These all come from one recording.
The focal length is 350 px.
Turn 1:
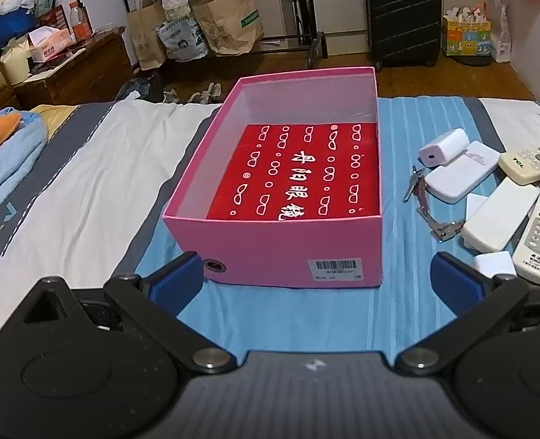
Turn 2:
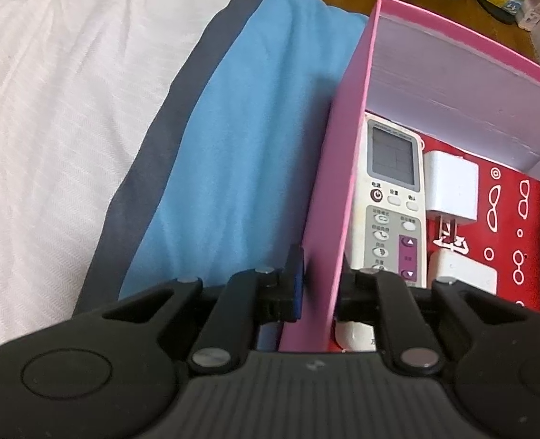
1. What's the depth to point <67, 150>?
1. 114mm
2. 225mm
2
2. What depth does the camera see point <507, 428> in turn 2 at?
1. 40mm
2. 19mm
1
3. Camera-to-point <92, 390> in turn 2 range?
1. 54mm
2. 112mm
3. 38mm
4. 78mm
1
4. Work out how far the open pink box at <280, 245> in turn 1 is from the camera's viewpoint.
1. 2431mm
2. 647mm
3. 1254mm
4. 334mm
4
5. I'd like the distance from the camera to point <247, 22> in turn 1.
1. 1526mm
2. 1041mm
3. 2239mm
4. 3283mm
1
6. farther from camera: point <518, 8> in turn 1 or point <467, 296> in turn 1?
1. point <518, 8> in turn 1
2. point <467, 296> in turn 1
1
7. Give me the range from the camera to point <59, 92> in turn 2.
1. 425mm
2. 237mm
2
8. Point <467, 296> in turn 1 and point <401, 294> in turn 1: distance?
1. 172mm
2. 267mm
2
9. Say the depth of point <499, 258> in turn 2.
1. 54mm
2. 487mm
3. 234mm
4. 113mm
3
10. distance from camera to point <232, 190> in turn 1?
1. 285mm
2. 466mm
2
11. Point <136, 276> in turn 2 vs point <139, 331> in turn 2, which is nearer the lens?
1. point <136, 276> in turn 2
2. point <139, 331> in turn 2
2
